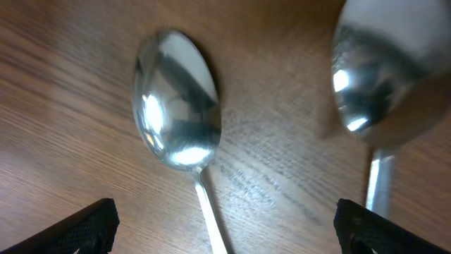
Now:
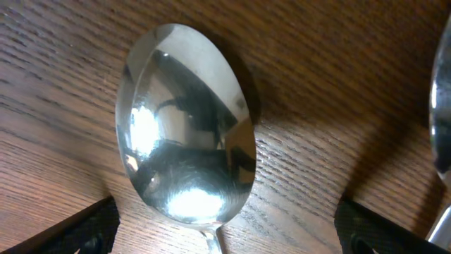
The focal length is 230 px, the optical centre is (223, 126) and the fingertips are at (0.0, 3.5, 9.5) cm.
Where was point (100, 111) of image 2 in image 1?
[123, 91]
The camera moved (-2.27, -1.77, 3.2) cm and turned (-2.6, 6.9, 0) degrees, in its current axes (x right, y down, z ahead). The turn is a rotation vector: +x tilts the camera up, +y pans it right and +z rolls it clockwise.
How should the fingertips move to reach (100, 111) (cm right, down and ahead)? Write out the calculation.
Match in image 1: (123, 91)
Lens distortion: small
Without the rotation = (123, 91) rotated by (2.6, -6.9, 0) degrees = (87, 78)
Parallax in y = 78 - 111 = -33 px
Pixels from centre = 78 - 126 = -48 px
Depth = (focal length * move down - pixels from centre * move ahead) / parallax = (230 * (-1.77) - (-48) * 3.2) / (-33) = (-407.1 - (-153.6)) / (-33) = -253.5 / (-33) = 7.7 cm
Right of the camera = (x - centre x) * depth / focal length = (100 - 223) * 7.7 / 230 = -4.1 cm
Down from the camera = (y - centre y) * depth / focal length = (111 - 126) * 7.7 / 230 = -0.5 cm
From the fingertips = (right, down, depth) - fingertips = (-4.1, -0.5, 7.7) - (0.0, 3.5, 9.5) = (-4.1, -4.0, -1.8) cm
Would closing now pinch that exact spot? no
